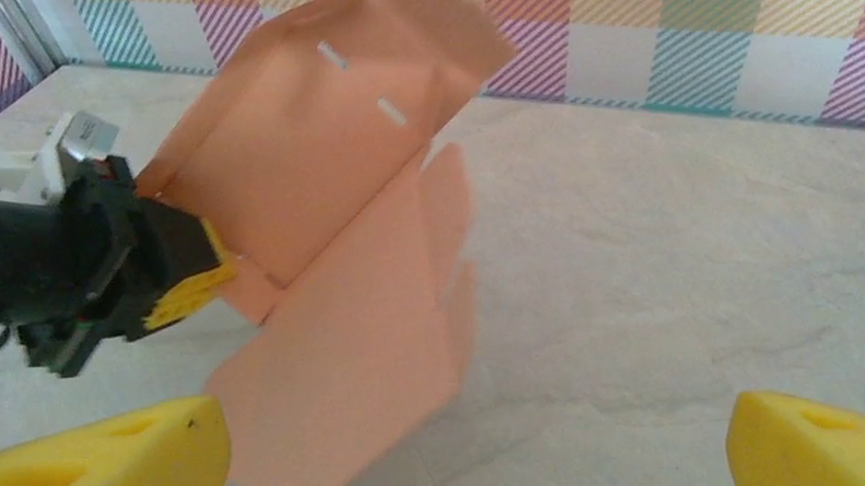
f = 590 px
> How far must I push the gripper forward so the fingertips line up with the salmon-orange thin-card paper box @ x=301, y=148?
25.6 cm
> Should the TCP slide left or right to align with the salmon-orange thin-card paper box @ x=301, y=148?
left
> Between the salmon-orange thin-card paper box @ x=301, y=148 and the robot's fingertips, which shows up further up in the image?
the salmon-orange thin-card paper box @ x=301, y=148
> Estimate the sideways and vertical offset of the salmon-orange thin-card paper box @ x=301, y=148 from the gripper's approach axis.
left by 9.9 cm, down by 5.2 cm
